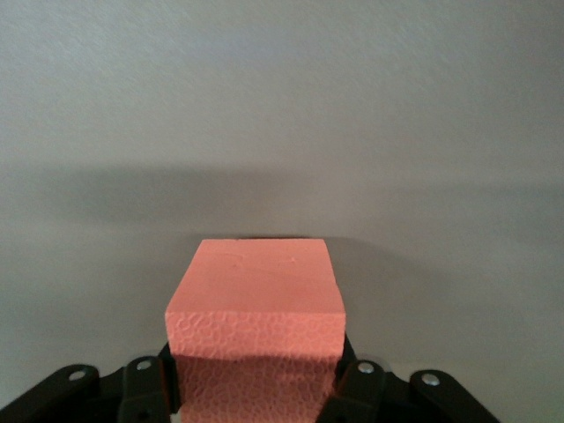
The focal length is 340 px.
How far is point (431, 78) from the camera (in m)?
0.159
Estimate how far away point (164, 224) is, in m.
0.189
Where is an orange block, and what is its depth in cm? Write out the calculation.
Position in the image: (256, 310)
Opposite edges: (166, 330), (344, 330)
Span in the image = 344 - 166 = 178 px
Actual span ≈ 6.0 cm
Depth = focal length · actual span / span in the image = 340 · 6.0 / 178 = 11.5 cm
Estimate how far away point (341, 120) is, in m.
0.166
